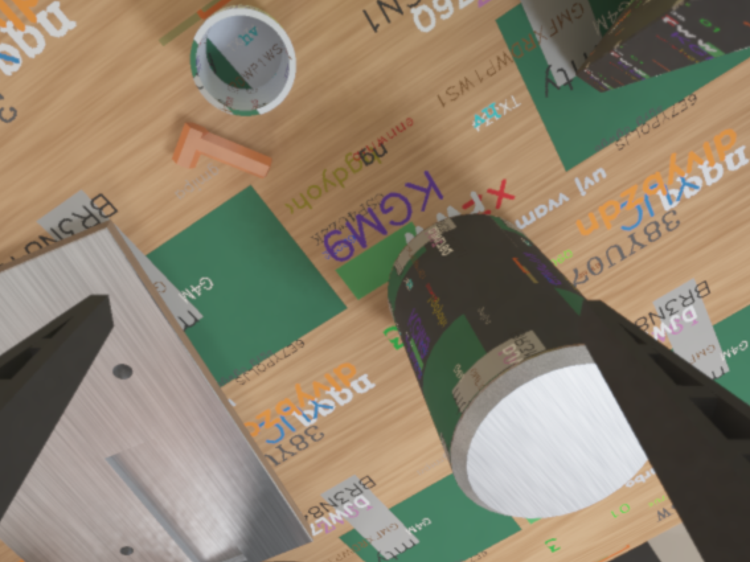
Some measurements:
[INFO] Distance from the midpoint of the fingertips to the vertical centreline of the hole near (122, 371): 13.0 centimetres
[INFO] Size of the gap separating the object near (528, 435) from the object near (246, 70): 9.0 centimetres
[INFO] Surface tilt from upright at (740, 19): 0°
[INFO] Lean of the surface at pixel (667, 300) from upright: 90°
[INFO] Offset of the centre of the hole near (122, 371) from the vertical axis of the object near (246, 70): 15.3 centimetres
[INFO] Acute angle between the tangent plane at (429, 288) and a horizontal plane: 90°
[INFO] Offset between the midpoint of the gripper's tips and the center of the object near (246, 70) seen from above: 4.6 centimetres
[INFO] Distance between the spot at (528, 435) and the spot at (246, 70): 16.1 centimetres
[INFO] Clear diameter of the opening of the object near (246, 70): 3.0 centimetres
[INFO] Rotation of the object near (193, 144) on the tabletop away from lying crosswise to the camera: 27°
